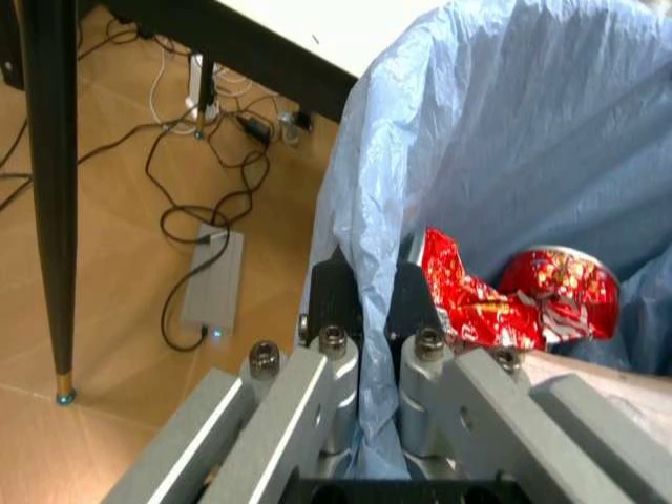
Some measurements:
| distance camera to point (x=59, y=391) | 72.0 cm. |
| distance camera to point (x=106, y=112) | 113.0 cm. |
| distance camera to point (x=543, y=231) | 18.6 cm. |
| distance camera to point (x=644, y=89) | 14.8 cm. |
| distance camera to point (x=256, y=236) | 112.3 cm. |
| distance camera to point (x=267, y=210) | 119.0 cm. |
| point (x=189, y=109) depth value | 125.7 cm. |
